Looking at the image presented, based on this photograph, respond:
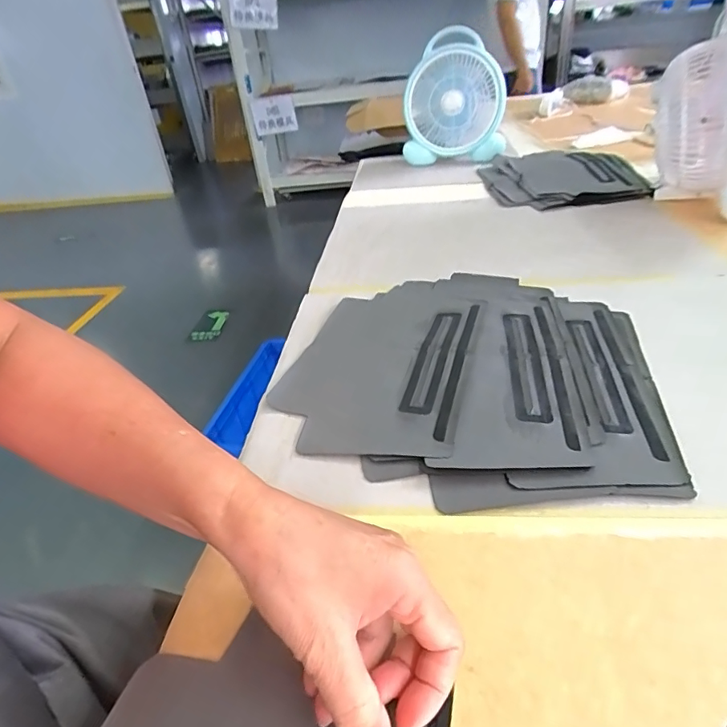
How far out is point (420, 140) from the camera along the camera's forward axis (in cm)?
105.5

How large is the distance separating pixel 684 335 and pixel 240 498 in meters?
0.546

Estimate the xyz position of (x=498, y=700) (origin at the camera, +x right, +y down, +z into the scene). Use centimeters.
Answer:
(6.6, 16.4, 23.2)

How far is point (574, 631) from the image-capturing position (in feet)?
0.835

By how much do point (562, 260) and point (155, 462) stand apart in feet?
1.905

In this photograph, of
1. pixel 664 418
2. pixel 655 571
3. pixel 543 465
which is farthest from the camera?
pixel 664 418

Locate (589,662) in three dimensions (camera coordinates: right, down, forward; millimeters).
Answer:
(114, 151, 241)

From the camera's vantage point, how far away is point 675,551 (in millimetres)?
287

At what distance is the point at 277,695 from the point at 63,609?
24.9 cm

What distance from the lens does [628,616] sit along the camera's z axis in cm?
25.8

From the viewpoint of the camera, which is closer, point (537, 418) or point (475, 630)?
point (475, 630)

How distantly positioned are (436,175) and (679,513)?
0.866 m

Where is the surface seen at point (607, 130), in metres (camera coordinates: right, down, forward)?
(0.532, -0.510, 1.044)

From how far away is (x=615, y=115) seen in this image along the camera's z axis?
1.318m

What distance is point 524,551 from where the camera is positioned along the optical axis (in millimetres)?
297

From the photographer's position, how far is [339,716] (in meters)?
0.202

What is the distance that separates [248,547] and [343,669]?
0.217 ft

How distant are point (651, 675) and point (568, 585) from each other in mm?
53

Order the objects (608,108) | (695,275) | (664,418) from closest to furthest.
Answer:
(664,418) < (695,275) < (608,108)

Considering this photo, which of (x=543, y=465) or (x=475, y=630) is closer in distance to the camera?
(x=475, y=630)

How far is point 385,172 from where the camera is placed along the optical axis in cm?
113.8

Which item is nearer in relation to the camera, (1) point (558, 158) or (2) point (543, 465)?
(2) point (543, 465)

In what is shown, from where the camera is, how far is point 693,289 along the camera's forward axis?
1.798 ft
